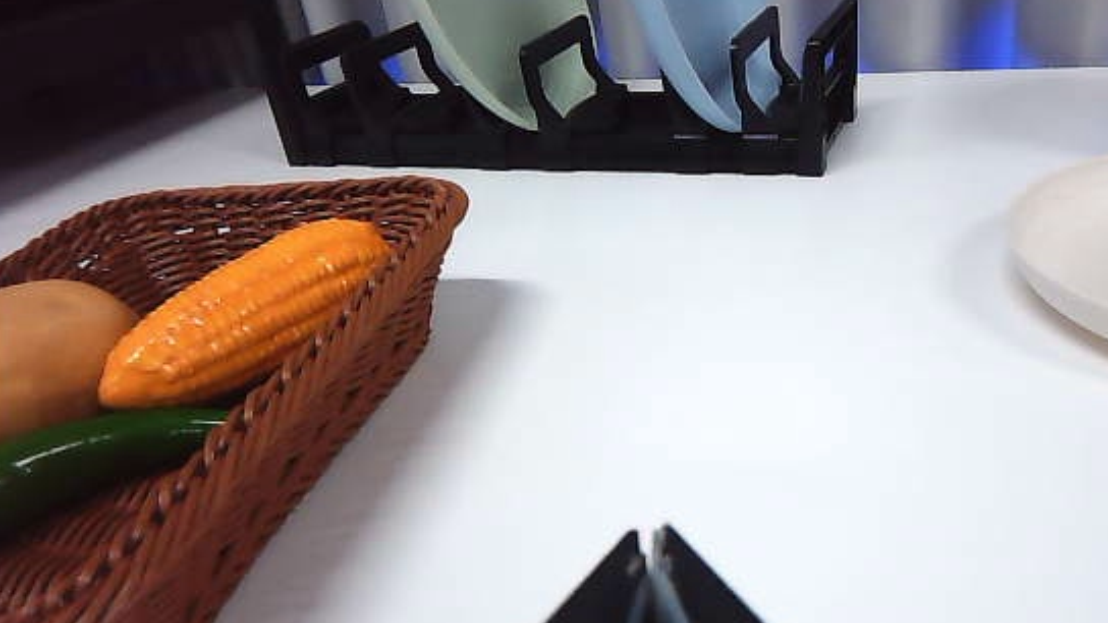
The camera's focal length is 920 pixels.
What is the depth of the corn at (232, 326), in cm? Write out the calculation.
True span ≈ 12.4 cm
Edges: (105, 405), (381, 236)
Span in pixels = sqrt((381 - 105)^2 + (405 - 236)^2) = 324 px
Distance from the camera = focal length * true span / span in pixels = 920 * 12.4 / 324 = 35.2 cm
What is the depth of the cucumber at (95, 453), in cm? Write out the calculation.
True span ≈ 2.5 cm
Edges: (82, 421), (111, 490)
Span in pixels = sqrt((111 - 82)^2 + (490 - 421)^2) = 75 px
Distance from the camera = focal length * true span / span in pixels = 920 * 2.5 / 75 = 30.7 cm
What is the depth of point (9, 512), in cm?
28.8
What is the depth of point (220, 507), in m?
0.238
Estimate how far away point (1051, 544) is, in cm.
26.8
